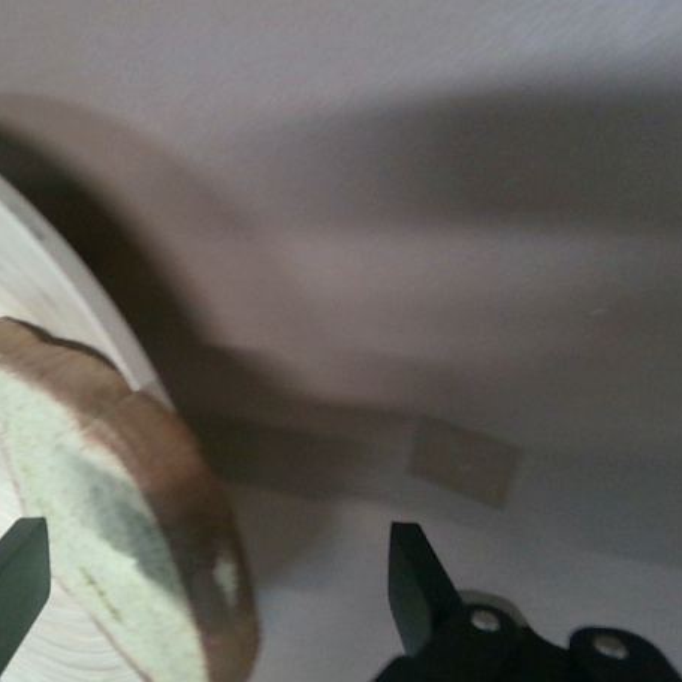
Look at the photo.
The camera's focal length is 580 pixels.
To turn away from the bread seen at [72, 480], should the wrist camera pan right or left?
right
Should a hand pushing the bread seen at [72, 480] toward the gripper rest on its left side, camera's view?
yes
